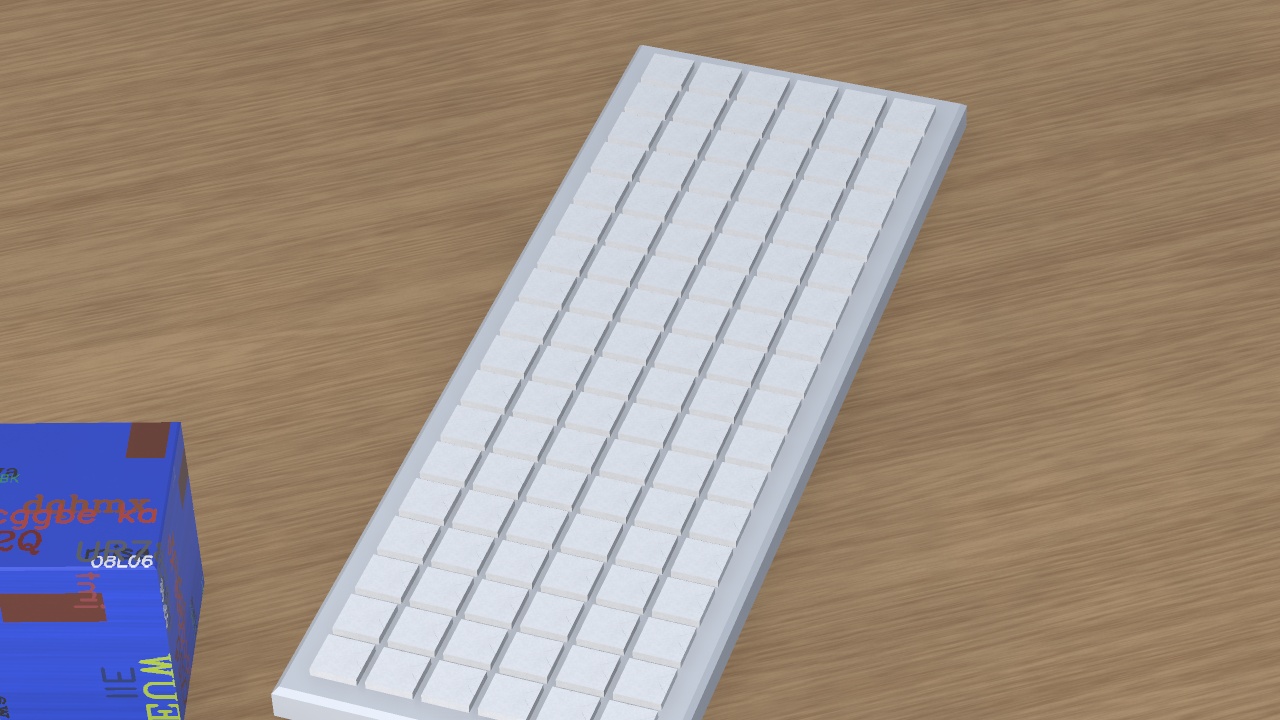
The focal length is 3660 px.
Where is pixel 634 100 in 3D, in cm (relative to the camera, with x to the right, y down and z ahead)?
(-0.2, -9.7, 137.3)

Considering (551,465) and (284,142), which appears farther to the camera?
(284,142)

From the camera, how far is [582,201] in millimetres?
1329

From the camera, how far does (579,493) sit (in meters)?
1.22

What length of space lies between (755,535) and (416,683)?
127 millimetres

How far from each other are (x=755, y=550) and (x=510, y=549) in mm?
80

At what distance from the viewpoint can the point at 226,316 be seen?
4.303 ft

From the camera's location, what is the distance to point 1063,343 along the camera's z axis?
1.29 m

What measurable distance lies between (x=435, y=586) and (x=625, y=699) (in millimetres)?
79

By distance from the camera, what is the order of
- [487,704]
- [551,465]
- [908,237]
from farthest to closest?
1. [908,237]
2. [551,465]
3. [487,704]

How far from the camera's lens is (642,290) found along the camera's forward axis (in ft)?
4.23

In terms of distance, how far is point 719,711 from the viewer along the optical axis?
1.16 metres

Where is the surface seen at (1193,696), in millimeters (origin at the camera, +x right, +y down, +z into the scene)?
(176, 107, 1160)

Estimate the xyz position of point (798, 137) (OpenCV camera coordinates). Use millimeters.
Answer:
(59, -82, 1353)

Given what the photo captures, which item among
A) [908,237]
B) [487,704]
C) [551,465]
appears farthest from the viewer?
[908,237]

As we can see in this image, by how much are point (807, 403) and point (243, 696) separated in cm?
22.0

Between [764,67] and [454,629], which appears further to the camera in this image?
[764,67]

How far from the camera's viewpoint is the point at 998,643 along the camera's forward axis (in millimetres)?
1180

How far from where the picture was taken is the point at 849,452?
4.099 ft

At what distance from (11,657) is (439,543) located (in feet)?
0.48

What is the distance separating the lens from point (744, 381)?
49.34 inches

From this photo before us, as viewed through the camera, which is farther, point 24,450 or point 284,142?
point 284,142

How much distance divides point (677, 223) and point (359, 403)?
137 millimetres
